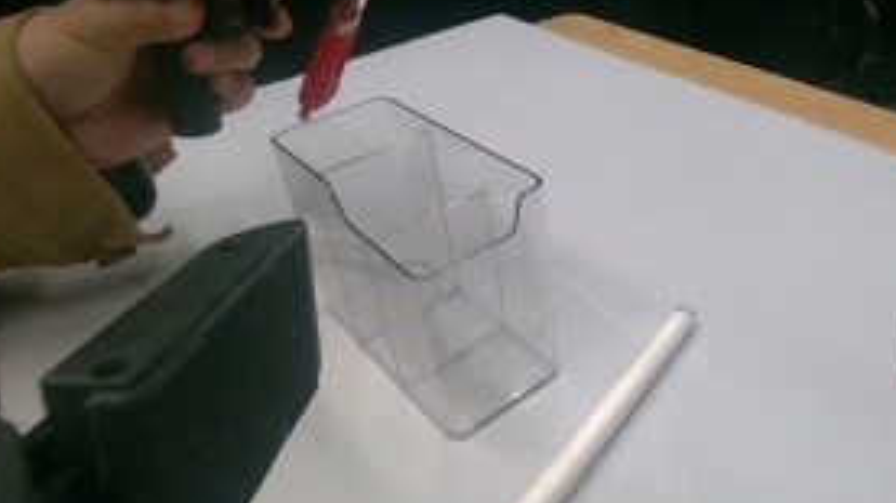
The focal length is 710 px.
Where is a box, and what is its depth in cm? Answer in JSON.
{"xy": [420, 296], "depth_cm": 25.0}
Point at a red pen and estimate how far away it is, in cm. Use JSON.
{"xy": [329, 53], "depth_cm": 28.5}
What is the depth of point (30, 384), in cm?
33.9
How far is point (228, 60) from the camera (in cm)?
32.7
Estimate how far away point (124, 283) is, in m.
0.41
